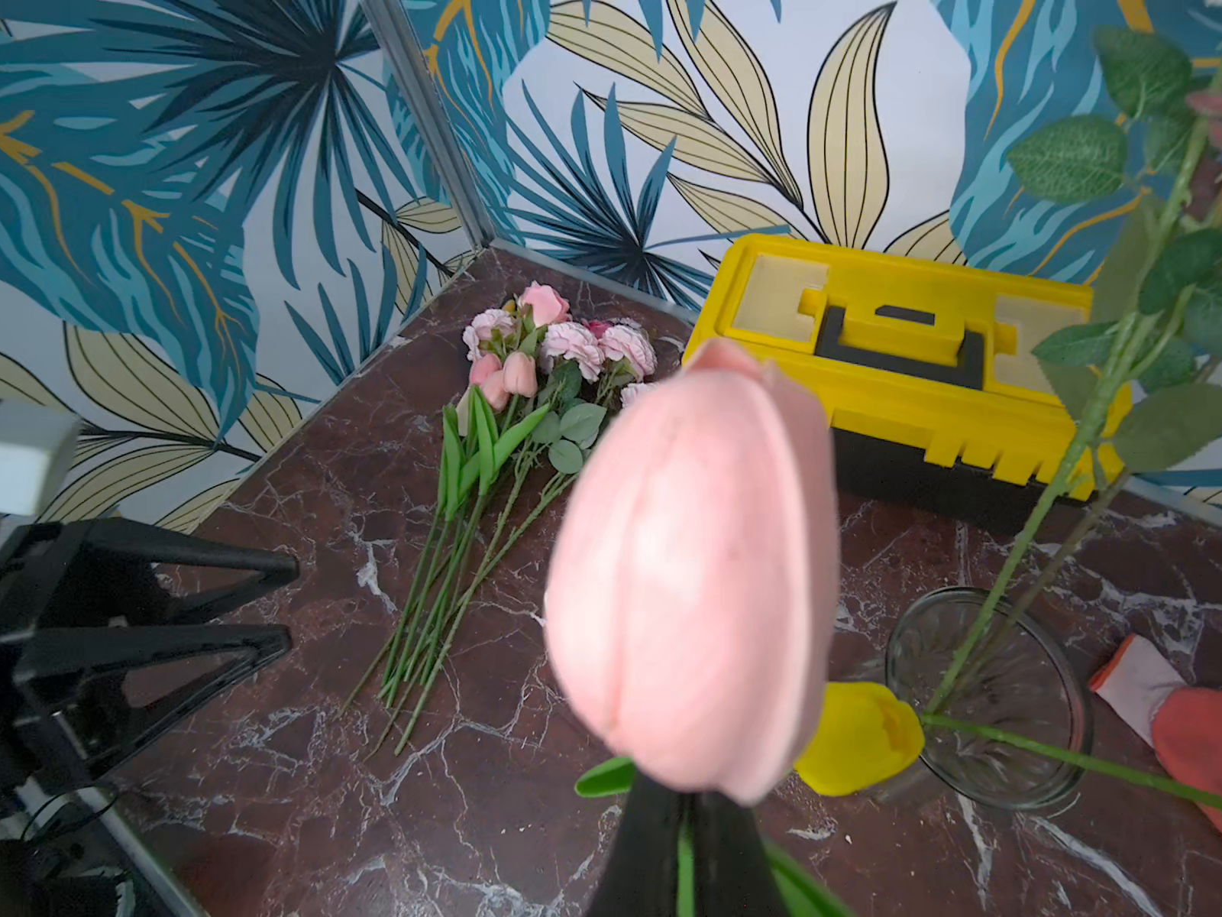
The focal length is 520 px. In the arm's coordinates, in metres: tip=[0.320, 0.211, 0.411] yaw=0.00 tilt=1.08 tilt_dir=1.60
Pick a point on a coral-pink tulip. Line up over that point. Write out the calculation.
Coral-pink tulip: at (718, 714)
Spot straight below the gripper: (705, 821)
Gap right in the picture ≈ 0.005 m
Gap up in the picture ≈ 0.000 m
Picture right, in the arm's axes = (cos(yaw), sin(yaw)) = (cos(0.00), sin(0.00)) = (1.000, 0.000)
Picture up, in the arm's axes = (-sin(yaw), cos(yaw)) = (0.000, 1.000)
Move = gap right × picture right + gap up × picture up = 0.005 × (1.000, 0.000) + 0.000 × (0.000, 1.000) = (0.005, 0.000) m
Target = tip + move = (0.320, 0.211) + (0.005, 0.000) = (0.325, 0.211) m
Distance to move = √(0.005² + 0.000²) = 0.005 m
Lined up before moving (within 0.02 m)? 0.005 < 0.02, so yes
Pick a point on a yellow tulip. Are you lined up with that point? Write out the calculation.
Yellow tulip: at (865, 746)
Spot straight below the gripper: (705, 821)
Gap right in the picture ≈ 0.054 m
Gap up in the picture ≈ 0.011 m
Picture right, in the arm's axes = (cos(yaw), sin(yaw)) = (cos(0.00), sin(0.00)) = (1.000, 0.000)
Picture up, in the arm's axes = (-sin(yaw), cos(yaw)) = (0.000, 1.000)
Move = gap right × picture right + gap up × picture up = 0.054 × (1.000, 0.000) + 0.011 × (0.000, 1.000) = (0.054, 0.011) m
Target = tip + move = (0.320, 0.211) + (0.054, 0.011) = (0.374, 0.222) m
Distance to move = √(0.054² + 0.011²) = 0.055 m
Lined up (within 0.02 m)? 0.055 ≥ 0.02, so no
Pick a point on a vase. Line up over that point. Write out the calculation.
Vase: at (1023, 692)
Spot straight below the gripper: (705, 821)
Gap right in the picture ≈ 0.179 m
Gap up in the picture ≈ 0.052 m
Picture right, in the arm's axes = (cos(yaw), sin(yaw)) = (cos(0.00), sin(0.00)) = (1.000, 0.000)
Picture up, in the arm's axes = (-sin(yaw), cos(yaw)) = (0.000, 1.000)
Move = gap right × picture right + gap up × picture up = 0.179 × (1.000, 0.000) + 0.052 × (0.000, 1.000) = (0.179, 0.052) m
Target = tip + move = (0.320, 0.211) + (0.179, 0.052) = (0.499, 0.263) m
Distance to move = √(0.179² + 0.052²) = 0.186 m
Lined up before moving (within 0.02 m)? 0.186 ≥ 0.02, so no
